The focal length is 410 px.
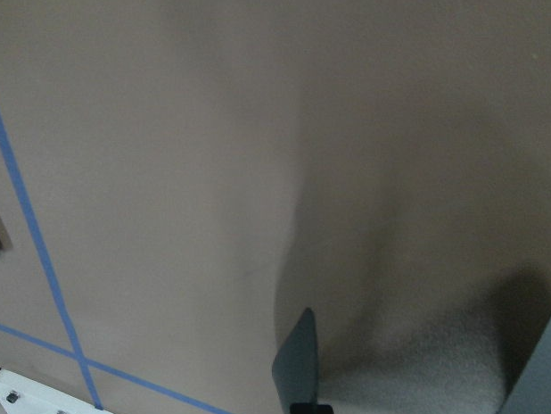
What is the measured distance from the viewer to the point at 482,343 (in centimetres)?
20.3

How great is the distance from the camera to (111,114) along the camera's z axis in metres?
0.205

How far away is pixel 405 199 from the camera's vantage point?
176 millimetres

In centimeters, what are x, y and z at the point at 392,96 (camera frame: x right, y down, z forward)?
(4.4, -4.2, 15.5)

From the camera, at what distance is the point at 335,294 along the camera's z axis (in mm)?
220

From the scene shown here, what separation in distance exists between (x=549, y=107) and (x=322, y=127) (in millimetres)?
80

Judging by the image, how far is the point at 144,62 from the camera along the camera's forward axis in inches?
7.21

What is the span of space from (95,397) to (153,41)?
35.9 centimetres

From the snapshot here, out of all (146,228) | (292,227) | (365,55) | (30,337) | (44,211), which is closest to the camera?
(365,55)

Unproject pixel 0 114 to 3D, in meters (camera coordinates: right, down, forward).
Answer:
(-0.155, -0.052, 0.230)

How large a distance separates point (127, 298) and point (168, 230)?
8.3 centimetres

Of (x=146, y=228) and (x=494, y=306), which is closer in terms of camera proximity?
(x=494, y=306)

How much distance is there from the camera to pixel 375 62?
0.496ft

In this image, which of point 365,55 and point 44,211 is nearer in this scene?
point 365,55

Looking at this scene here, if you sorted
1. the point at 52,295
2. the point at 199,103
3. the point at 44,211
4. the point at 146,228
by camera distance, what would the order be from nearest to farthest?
the point at 199,103
the point at 146,228
the point at 44,211
the point at 52,295

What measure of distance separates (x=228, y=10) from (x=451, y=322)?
0.175 metres

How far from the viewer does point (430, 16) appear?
0.136 metres

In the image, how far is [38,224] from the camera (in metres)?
0.276

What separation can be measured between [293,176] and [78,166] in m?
0.128

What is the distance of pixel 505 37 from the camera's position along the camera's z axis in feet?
0.434

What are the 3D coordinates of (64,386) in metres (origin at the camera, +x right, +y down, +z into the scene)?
(-0.210, 0.179, 0.409)

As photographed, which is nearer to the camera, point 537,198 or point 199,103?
point 537,198

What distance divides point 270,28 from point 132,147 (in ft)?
0.322
